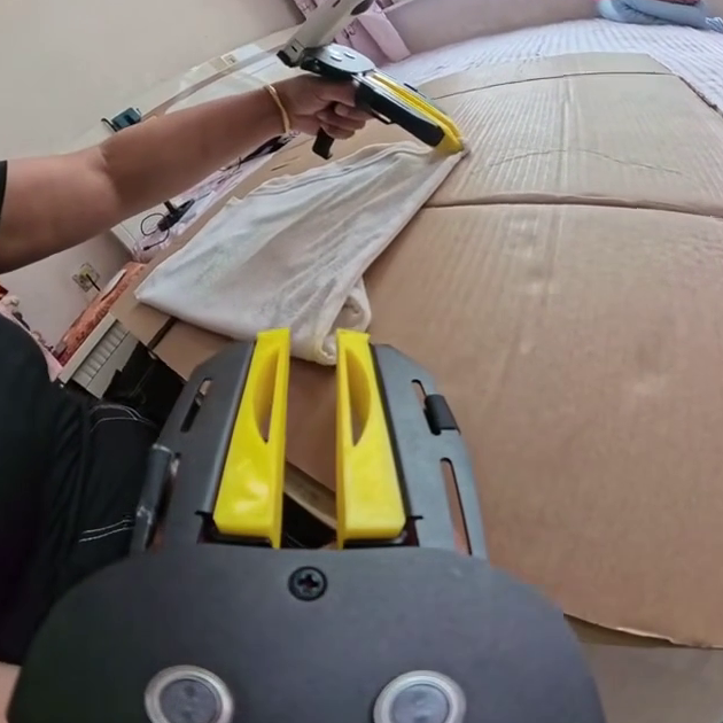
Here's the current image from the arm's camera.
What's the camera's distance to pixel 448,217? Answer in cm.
36.3 cm
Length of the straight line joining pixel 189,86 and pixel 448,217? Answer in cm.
250.9 cm
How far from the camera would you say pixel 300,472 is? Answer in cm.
24.5 cm
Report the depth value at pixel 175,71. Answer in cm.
147.8 cm
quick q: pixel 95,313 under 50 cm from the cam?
nope
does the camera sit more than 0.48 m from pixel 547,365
nope
